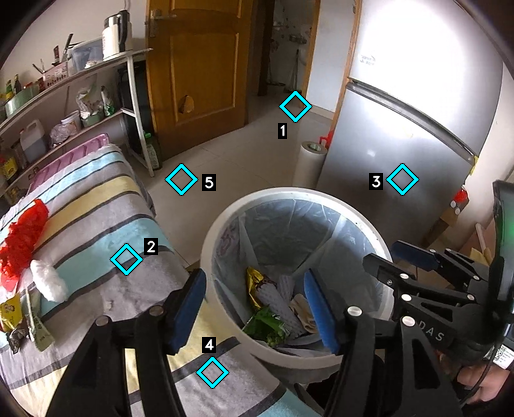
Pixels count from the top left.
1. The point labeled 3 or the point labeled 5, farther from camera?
The point labeled 5 is further away.
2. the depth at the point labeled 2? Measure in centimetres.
The point labeled 2 sits about 15.1 centimetres away.
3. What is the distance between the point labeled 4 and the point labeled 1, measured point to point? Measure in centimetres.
My estimate is 272.2 centimetres.
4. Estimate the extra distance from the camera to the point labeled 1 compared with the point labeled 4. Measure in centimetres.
Just about 213.1 centimetres.
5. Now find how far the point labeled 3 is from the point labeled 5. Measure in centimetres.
approx 103.3 centimetres
